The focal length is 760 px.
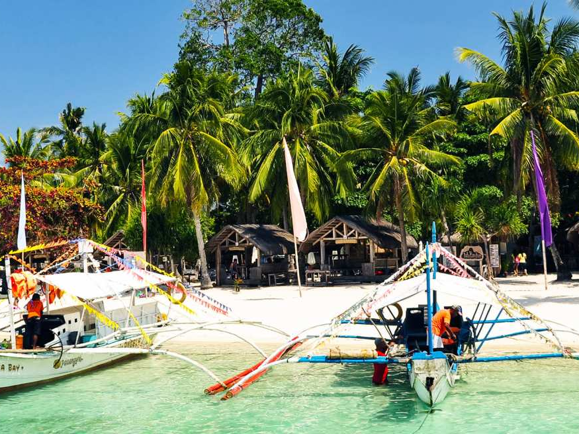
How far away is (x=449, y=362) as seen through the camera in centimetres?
1165

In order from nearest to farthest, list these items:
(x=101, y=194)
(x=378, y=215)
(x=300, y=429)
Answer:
(x=300, y=429), (x=378, y=215), (x=101, y=194)

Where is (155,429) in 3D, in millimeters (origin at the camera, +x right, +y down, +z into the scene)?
(-2015, 3208, 11273)

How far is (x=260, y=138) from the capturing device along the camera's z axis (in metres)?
35.1

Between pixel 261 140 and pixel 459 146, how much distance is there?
10566 mm

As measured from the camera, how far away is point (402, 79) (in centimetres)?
4268

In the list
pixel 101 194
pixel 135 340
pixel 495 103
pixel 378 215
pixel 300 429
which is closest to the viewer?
pixel 300 429

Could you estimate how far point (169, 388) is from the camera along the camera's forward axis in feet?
46.6

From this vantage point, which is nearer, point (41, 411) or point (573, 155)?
point (41, 411)

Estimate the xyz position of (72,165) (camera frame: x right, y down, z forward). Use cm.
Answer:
(-1298, -308, 4424)

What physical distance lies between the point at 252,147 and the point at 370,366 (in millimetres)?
21463

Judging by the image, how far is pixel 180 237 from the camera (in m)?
38.2

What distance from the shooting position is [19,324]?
1567 cm

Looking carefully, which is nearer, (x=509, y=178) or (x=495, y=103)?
(x=495, y=103)

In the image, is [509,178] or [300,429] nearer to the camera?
[300,429]

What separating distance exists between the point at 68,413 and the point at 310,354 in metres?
5.09

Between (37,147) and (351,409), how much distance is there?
132 ft

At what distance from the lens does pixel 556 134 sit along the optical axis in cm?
2896

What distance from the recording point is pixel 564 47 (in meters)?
30.5

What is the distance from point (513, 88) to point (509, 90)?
0.19 metres

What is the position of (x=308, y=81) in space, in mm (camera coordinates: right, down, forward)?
(881, -6552, 37035)

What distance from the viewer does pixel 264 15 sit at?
48.1m

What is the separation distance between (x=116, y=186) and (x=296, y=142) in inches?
514
